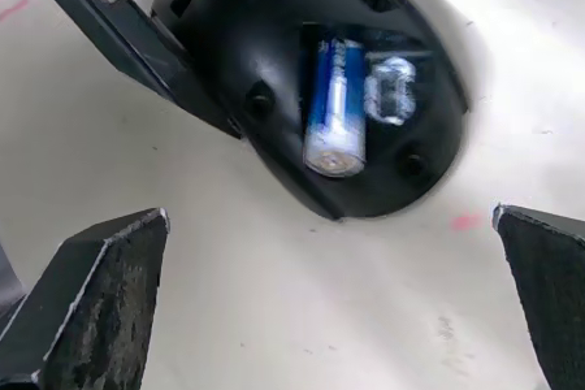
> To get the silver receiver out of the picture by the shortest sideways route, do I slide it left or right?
Right.
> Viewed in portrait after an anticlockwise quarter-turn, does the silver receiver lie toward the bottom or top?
Top.
